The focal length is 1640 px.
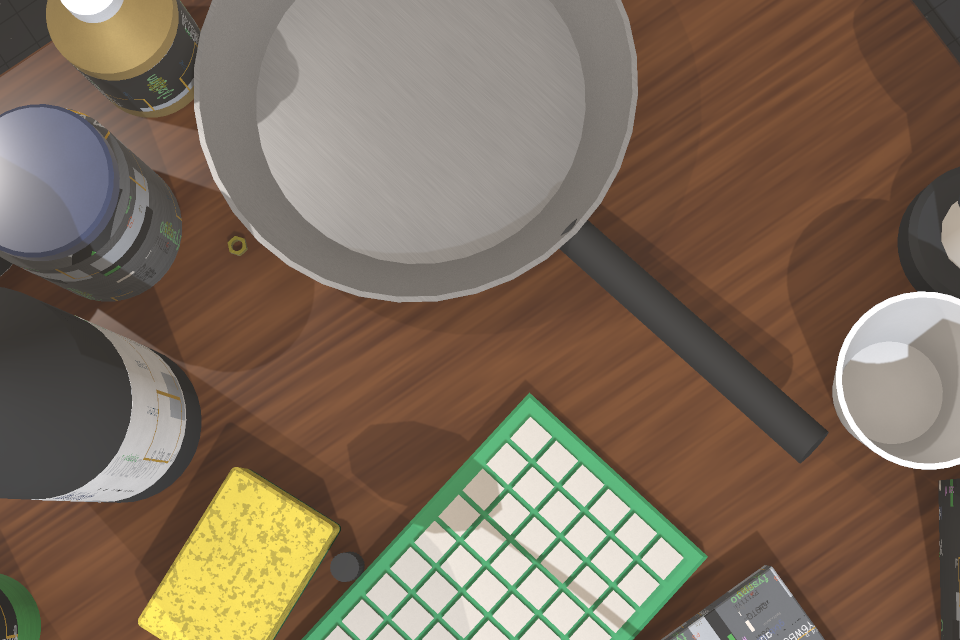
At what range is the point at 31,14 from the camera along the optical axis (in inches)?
67.18

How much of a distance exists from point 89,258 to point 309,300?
0.495 ft

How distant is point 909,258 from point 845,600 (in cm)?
18.7

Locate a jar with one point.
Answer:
[82, 205]

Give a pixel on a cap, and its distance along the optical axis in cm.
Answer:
(347, 566), 86.7 cm

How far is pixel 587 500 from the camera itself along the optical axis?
87.7 centimetres

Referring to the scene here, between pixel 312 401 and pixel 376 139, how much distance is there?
0.151m

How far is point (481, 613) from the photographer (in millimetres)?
874

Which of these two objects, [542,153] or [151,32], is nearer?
[151,32]

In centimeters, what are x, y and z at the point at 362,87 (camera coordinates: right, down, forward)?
(-6.6, -13.1, 92.3)

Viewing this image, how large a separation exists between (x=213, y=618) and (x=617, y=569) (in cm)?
21.4

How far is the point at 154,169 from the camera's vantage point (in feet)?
3.036

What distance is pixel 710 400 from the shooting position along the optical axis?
0.898 metres

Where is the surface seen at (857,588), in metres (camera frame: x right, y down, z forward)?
(0.204, 0.145, 0.883)

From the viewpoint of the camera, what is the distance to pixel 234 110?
0.907m

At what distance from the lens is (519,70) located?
92.0 cm

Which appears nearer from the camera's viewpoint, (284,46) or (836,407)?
(836,407)

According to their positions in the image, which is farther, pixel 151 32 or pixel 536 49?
pixel 536 49

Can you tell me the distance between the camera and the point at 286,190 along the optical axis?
91.7 cm
